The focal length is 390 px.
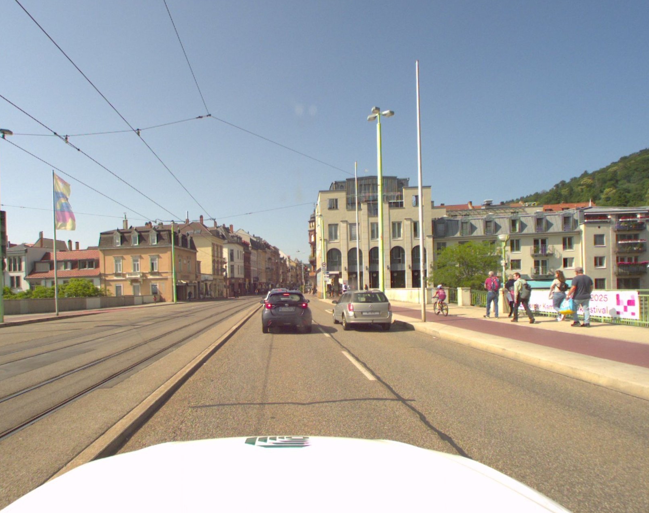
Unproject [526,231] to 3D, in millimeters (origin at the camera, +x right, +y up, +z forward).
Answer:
(25877, 3018, 56261)

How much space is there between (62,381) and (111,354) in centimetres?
281

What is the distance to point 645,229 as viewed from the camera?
5584 centimetres

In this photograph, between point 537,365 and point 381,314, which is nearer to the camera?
point 537,365

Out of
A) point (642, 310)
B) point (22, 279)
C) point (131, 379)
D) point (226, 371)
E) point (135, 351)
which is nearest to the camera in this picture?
point (131, 379)

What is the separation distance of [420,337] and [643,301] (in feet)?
19.8

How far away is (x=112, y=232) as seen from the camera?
5586 cm

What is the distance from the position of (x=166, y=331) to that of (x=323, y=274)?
40858mm

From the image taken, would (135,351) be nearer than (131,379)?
No

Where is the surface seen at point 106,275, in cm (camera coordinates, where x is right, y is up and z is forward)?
(-3242, -274, 5409)

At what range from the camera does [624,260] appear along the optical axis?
55497 millimetres

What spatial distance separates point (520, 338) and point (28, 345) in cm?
1329

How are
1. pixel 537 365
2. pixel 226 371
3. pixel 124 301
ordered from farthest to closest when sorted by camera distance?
pixel 124 301, pixel 537 365, pixel 226 371

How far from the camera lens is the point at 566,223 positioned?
184 feet

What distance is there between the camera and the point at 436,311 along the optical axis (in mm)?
20406

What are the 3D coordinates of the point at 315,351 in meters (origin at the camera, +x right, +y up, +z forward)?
(-0.27, -2.27, 9.42)

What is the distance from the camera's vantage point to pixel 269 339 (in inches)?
451

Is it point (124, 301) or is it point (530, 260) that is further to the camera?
point (530, 260)

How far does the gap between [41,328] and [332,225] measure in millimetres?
41292

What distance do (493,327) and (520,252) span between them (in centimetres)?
4770

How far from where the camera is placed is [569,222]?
56.0 meters

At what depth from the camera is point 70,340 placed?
11.4 m

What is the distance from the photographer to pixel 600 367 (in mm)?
6786
